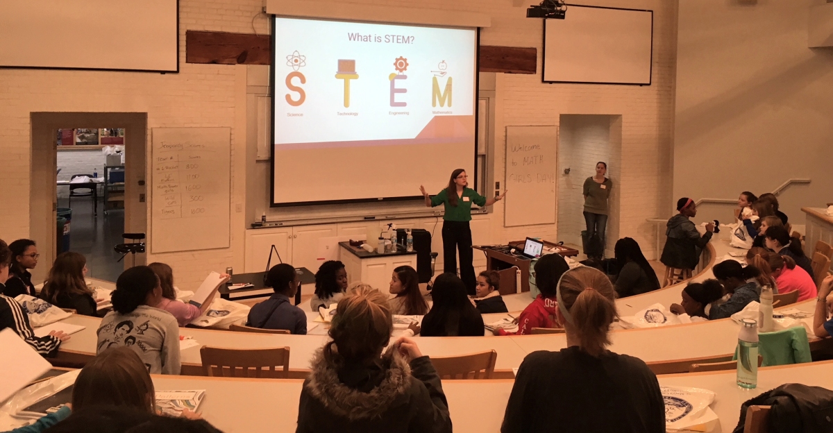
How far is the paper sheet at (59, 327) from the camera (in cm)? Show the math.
Edge pixels: (33, 330), (85, 327)
Actual size ≈ 29.4 cm
Size in pixels = √((85 - 33)² + (330 - 327)²) = 52 px
Focal length ≈ 760 px
Distance from the camera = focal length × actual size / size in pixels = 760 × 29.4 / 52 = 429.7 cm
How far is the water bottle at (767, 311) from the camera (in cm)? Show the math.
Edge pixels: (765, 286), (766, 332)
Actual size ≈ 22.2 cm
Size in pixels = √((766 - 765)² + (332 - 286)²) = 46 px
Distance from the camera = focal length × actual size / size in pixels = 760 × 22.2 / 46 = 366.8 cm
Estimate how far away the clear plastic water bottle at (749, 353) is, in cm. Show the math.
Edge pixels: (750, 319), (746, 388)
Actual size ≈ 27.2 cm
Size in pixels = √((750 - 746)² + (388 - 319)²) = 69 px
Distance from the camera = focal length × actual size / size in pixels = 760 × 27.2 / 69 = 299.6 cm
